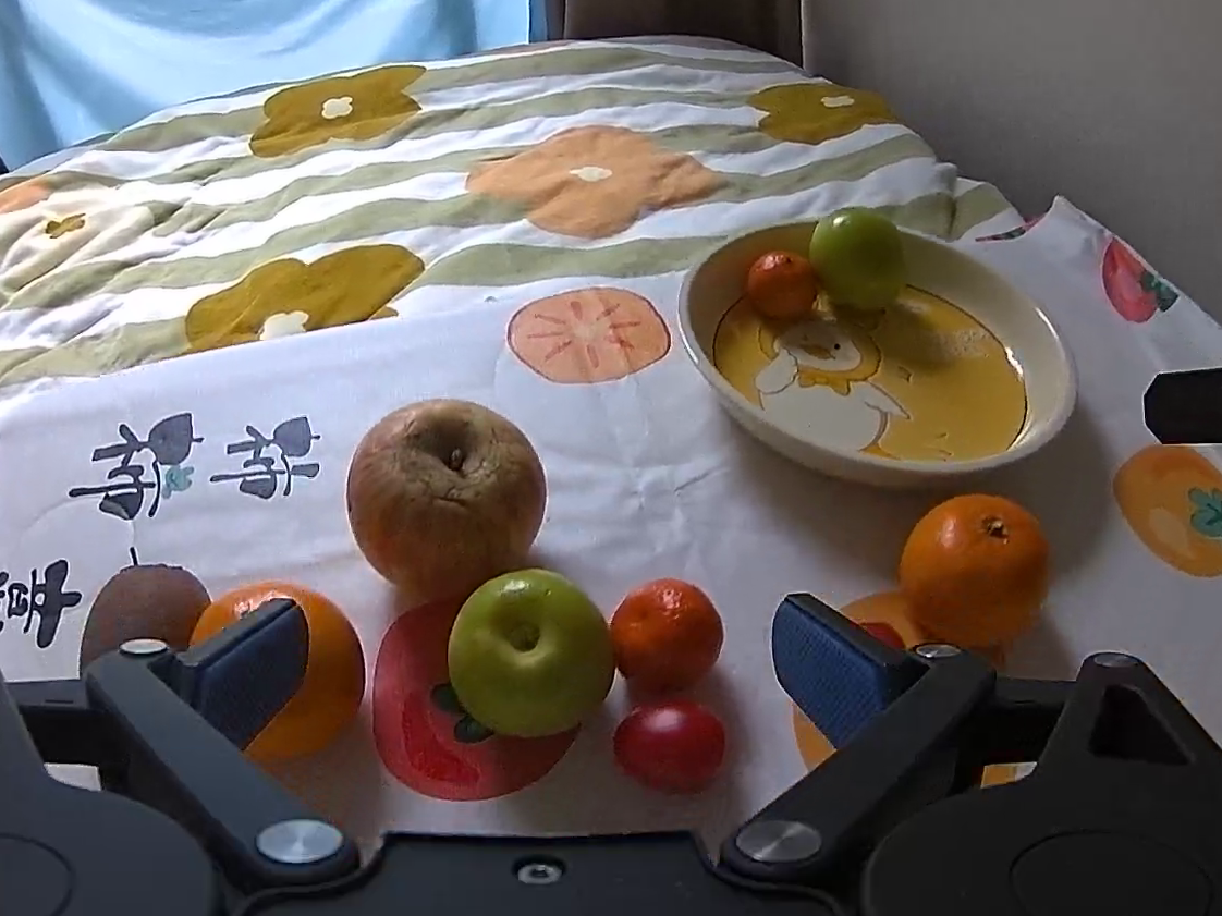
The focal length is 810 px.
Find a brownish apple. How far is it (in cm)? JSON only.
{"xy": [447, 487], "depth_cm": 26.6}
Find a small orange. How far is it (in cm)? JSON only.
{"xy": [974, 565], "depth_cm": 24.8}
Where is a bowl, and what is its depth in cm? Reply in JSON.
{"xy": [943, 389], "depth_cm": 36.2}
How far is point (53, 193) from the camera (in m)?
1.03
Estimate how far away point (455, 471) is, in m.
0.28
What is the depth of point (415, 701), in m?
0.27
